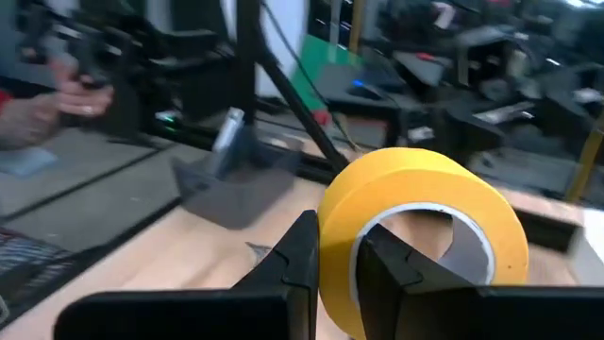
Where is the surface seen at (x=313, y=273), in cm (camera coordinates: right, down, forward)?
(0.1, 2.5, 7.3)

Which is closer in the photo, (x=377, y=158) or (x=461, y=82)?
(x=377, y=158)

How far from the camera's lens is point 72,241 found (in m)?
1.48

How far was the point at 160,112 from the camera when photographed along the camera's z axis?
26.94 inches

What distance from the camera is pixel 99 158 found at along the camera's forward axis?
7.257ft

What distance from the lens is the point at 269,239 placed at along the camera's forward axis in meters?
0.43

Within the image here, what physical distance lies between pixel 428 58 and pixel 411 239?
96.3cm

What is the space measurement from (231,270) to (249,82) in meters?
0.33

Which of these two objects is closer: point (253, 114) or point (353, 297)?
point (353, 297)

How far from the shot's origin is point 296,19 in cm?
316.6

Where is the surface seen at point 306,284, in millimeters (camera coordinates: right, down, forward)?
(0, 23, 61)

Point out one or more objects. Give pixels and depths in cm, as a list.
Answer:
- yellow tape roll [422,231]: 48.1 cm

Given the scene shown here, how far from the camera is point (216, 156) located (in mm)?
547

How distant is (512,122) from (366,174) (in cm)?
28.5

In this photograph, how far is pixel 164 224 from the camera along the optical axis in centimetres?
43.5

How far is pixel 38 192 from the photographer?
69.76 inches

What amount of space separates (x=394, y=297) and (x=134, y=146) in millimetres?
2784

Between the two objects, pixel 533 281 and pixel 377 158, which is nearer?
pixel 377 158
